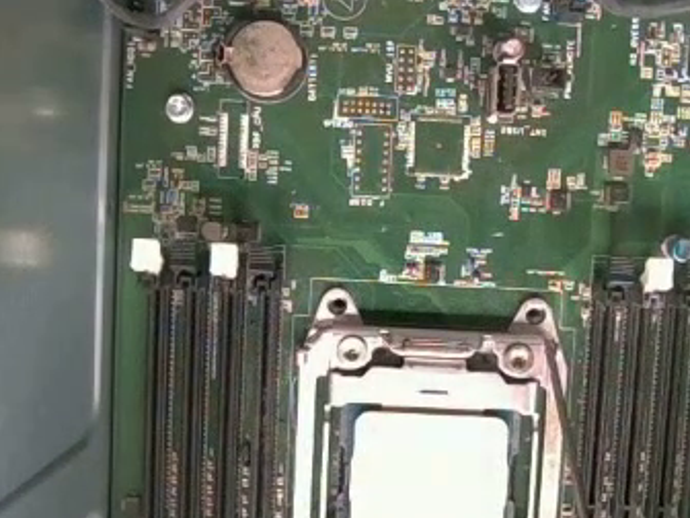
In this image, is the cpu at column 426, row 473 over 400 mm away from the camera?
no
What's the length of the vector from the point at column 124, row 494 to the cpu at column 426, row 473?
89 mm
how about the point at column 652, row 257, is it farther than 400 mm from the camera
no
